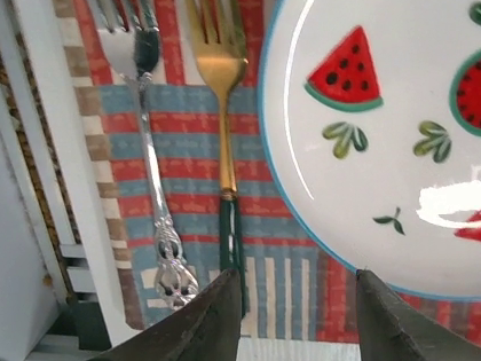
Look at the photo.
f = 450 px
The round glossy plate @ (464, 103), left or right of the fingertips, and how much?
Right 7.6cm.
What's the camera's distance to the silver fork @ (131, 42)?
About 20.2cm.
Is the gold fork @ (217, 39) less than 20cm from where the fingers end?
Yes.
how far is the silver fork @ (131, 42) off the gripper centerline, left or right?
Left 7.6cm.
